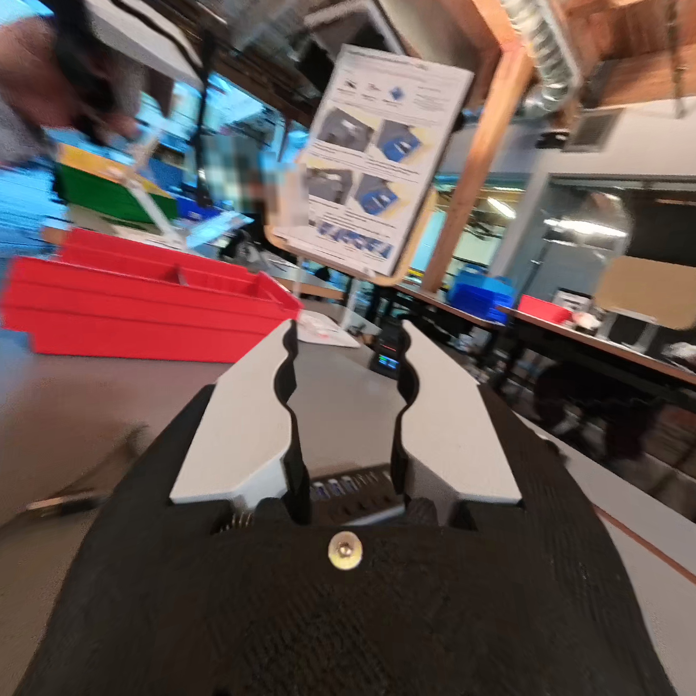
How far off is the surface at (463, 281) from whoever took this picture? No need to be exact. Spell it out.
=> Two hundred twenty-six centimetres.
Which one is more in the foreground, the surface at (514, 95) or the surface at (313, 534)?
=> The surface at (313, 534).
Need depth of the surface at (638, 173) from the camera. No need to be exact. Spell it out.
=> Two hundred eighty-six centimetres.
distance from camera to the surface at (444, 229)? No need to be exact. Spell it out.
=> Two hundred ninety-six centimetres.
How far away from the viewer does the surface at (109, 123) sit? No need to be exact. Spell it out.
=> Twenty-four centimetres.
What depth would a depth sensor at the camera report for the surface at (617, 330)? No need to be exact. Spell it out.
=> One hundred thirty-seven centimetres.
